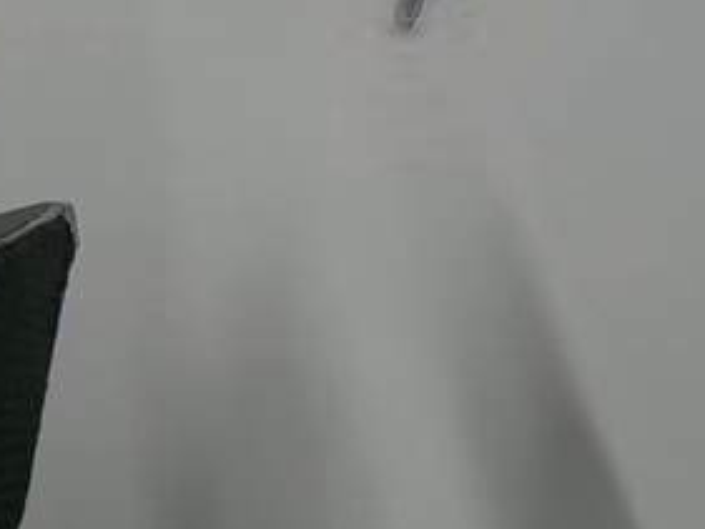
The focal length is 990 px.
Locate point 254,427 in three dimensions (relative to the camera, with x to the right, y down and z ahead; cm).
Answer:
(-1.3, 2.1, 13.2)

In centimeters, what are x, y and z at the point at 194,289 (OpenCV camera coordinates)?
(-2.2, 0.3, 14.2)

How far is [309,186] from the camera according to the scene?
0.16 m

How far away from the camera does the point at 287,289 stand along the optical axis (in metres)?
0.14

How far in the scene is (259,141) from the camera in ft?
0.52

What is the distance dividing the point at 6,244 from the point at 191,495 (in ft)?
0.17

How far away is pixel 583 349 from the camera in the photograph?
0.14 meters

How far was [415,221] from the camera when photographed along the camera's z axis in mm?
155

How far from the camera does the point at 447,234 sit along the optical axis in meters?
0.15

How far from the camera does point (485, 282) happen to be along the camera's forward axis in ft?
0.49

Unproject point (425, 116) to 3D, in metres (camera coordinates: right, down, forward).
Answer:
(0.012, -0.025, 0.167)

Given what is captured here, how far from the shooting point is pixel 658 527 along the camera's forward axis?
0.13m

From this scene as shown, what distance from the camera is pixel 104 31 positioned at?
6.62 inches

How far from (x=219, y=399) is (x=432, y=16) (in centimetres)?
8.6
